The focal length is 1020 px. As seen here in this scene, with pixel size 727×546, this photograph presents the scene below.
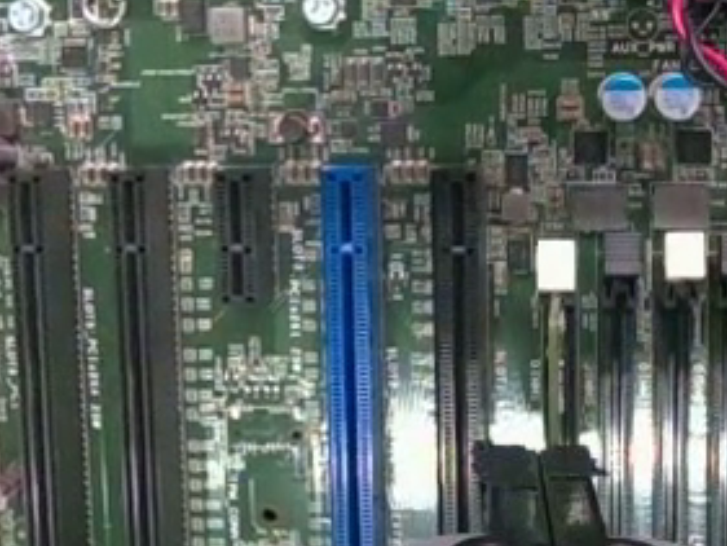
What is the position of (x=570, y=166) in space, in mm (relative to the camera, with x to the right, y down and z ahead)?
(38, -20, 185)

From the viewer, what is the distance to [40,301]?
206mm

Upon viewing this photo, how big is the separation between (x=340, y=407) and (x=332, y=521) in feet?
0.078

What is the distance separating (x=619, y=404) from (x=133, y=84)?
0.112m

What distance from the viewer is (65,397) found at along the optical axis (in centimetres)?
21.5

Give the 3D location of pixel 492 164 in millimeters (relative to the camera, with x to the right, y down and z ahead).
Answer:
(24, -20, 189)

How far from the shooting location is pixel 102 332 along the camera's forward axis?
212mm

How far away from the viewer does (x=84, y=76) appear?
0.668 ft

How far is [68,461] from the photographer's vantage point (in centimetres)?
21.7

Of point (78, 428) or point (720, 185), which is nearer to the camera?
point (720, 185)

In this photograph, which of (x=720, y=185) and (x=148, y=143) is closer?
(x=720, y=185)

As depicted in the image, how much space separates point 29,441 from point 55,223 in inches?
1.69

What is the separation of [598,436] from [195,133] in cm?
9.6

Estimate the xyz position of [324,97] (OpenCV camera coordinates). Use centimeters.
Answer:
(-0.7, -3.3, 19.4)

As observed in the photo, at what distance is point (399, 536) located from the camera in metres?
0.206

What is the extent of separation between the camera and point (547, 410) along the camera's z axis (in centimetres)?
19.4

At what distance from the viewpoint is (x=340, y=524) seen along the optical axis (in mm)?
202

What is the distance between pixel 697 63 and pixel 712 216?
0.028 metres

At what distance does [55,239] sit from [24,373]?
28 mm

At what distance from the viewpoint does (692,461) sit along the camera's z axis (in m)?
0.189
